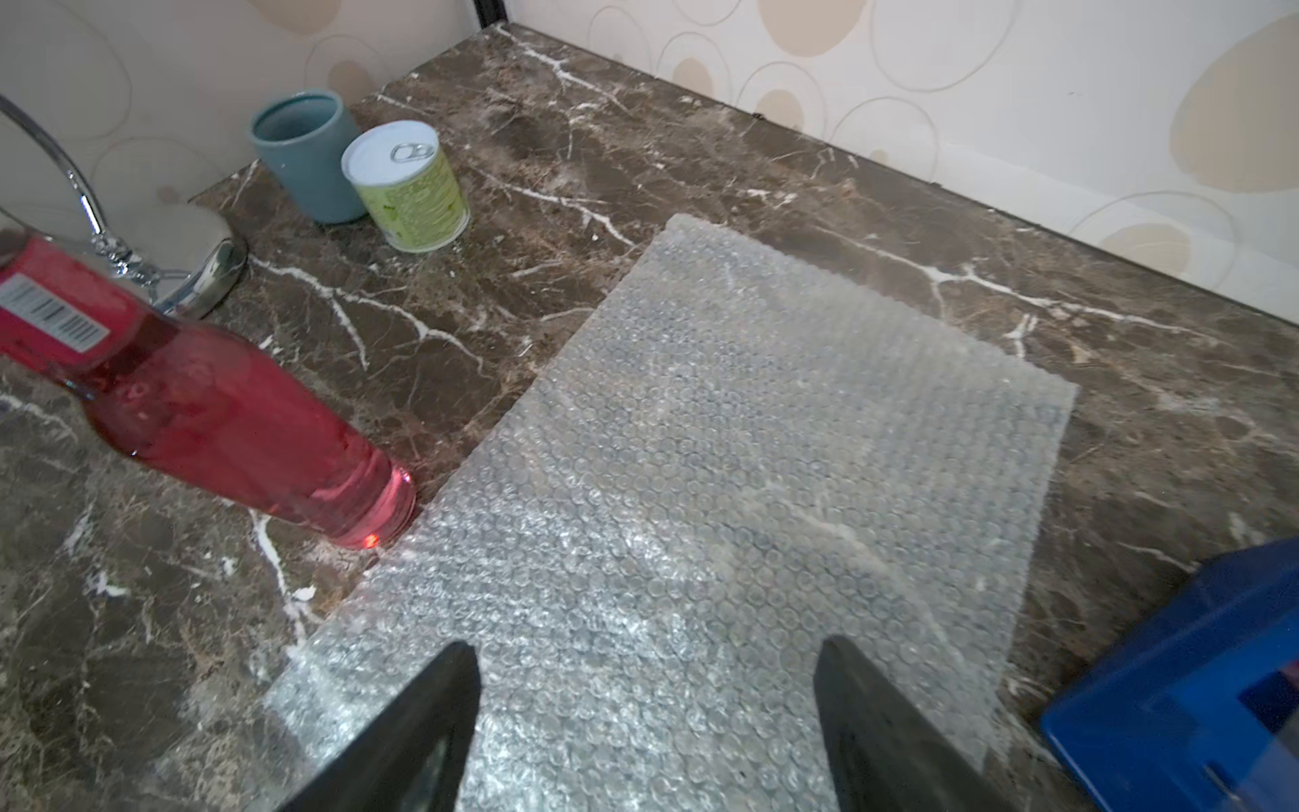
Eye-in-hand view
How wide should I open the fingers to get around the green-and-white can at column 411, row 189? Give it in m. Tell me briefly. Something like 0.071m.
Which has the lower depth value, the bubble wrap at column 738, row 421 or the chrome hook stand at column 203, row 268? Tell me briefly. The bubble wrap, by the look of it.
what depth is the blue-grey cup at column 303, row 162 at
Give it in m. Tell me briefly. I'd estimate 0.355m.
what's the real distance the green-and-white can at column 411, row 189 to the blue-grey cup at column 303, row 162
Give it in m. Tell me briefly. Straight line: 0.094m.
